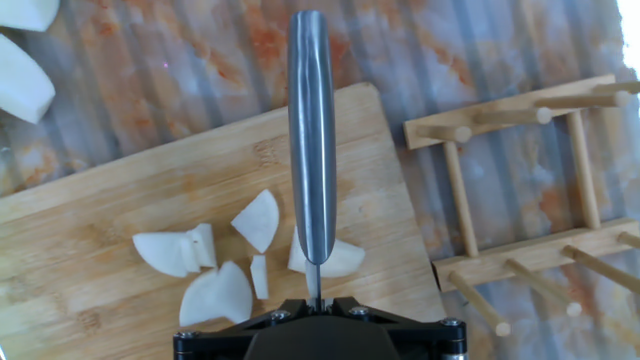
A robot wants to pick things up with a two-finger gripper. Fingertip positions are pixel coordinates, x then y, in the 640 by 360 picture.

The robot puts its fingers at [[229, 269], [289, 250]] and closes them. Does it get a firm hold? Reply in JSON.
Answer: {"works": true}

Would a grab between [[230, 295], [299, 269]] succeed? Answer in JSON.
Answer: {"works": true}

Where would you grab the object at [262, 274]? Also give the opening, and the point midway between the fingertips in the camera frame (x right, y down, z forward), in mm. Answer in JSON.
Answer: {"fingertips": [[242, 277], [283, 271]], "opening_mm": 30, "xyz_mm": [-45, 65, 334]}

